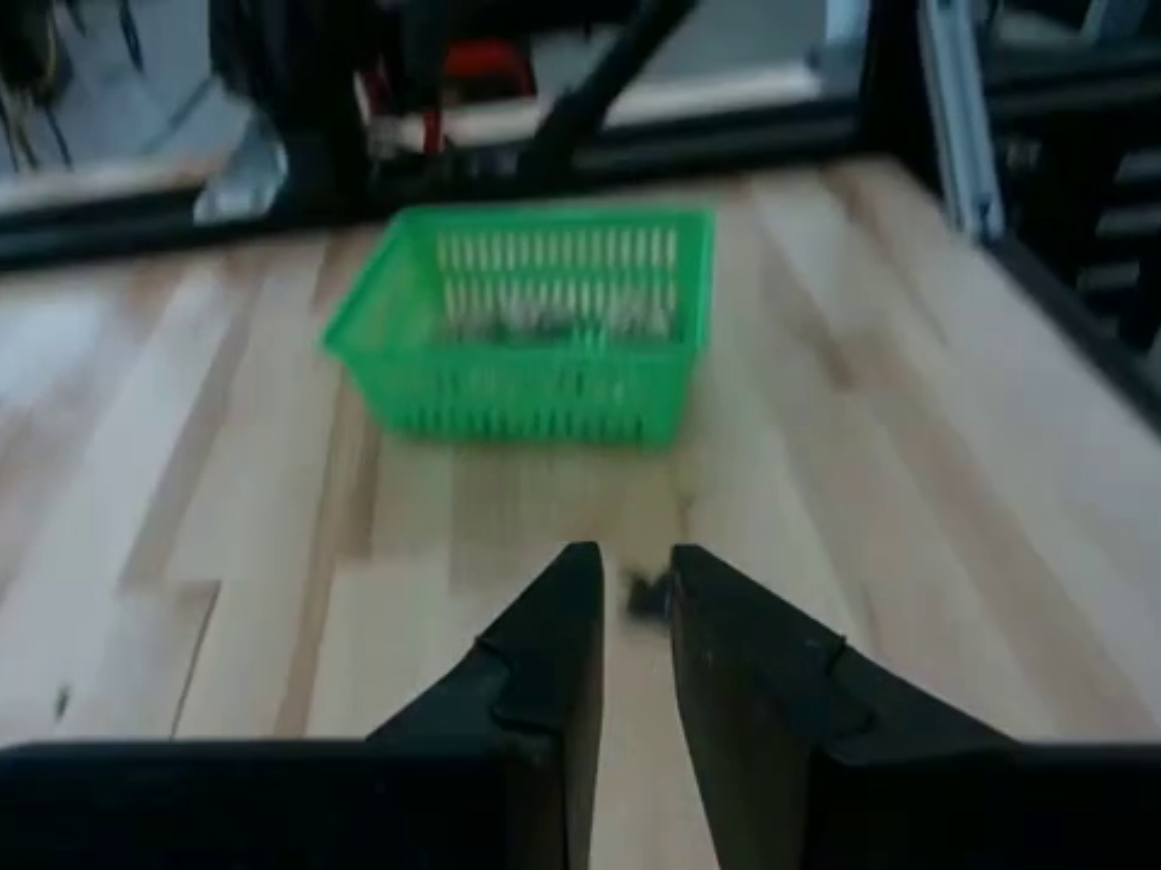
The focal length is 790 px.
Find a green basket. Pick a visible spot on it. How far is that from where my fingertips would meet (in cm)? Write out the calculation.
Where the fingertips would meet: at (638, 579), depth ≈ 11.0 cm
Green basket: at (588, 269), depth ≈ 38.0 cm
Ahead = object depth − fingertip depth = 38.0 − 11.0 = 27.0 cm
Right of the fingertips ≈ 0.1 cm
Down from the fingertips ≈ -10.3 cm
Total distance = √(ahead² + right² + down²) = √(27.0² + 0.1² + (-10.3)²) = 28.9 cm
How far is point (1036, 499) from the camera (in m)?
0.283
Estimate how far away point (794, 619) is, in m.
0.081
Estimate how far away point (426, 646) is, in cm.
26.4
